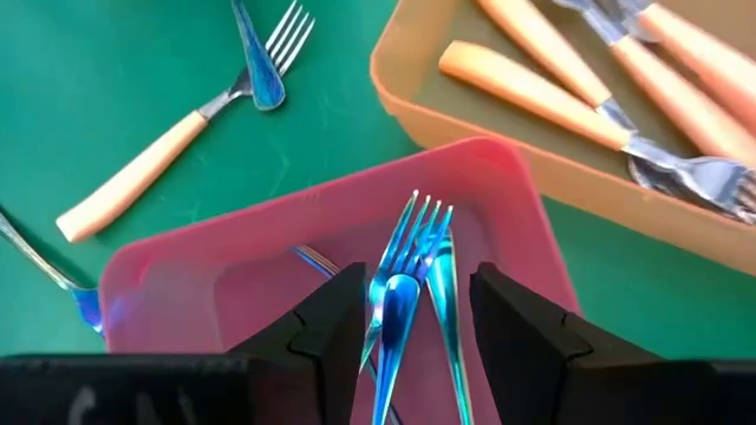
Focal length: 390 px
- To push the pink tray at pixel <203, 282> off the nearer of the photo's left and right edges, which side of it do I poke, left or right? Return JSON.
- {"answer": "right"}
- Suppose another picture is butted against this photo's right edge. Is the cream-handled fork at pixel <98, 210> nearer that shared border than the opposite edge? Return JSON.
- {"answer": "no"}
